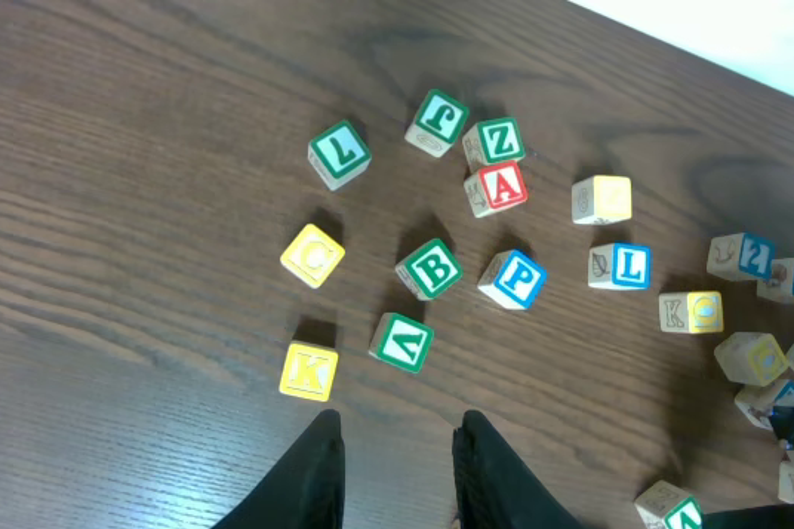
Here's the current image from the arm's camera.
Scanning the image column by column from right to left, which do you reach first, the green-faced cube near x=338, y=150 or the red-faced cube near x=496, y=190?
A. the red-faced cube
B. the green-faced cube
A
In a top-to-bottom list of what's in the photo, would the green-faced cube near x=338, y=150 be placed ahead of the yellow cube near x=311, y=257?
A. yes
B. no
A
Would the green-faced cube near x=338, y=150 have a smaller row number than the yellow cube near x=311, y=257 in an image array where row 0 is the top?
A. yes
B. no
A
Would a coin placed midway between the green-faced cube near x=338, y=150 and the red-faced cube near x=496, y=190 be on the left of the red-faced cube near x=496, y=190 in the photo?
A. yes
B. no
A
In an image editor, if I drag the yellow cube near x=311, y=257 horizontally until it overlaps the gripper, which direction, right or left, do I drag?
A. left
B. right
B
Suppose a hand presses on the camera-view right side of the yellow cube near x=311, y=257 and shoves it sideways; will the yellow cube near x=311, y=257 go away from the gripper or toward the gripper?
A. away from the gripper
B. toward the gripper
A
